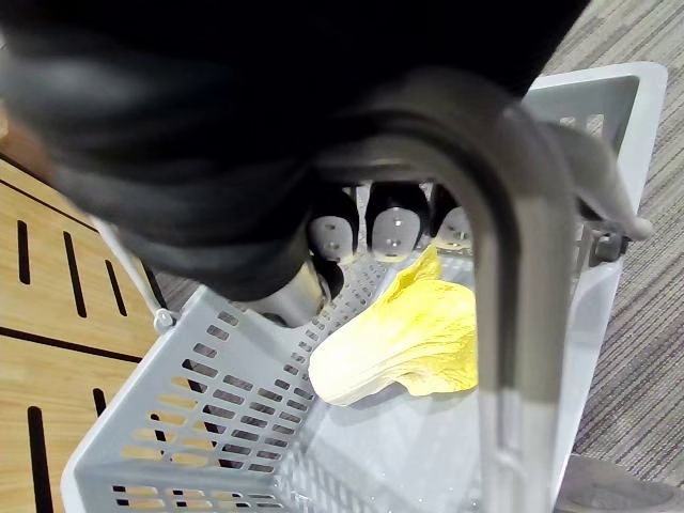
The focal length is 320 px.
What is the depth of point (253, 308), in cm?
8.7
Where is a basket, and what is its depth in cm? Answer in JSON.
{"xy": [217, 426], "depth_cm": 27.1}
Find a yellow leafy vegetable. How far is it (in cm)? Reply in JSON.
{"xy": [412, 339], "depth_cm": 29.0}
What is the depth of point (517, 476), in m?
0.07
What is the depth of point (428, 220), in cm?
8.9
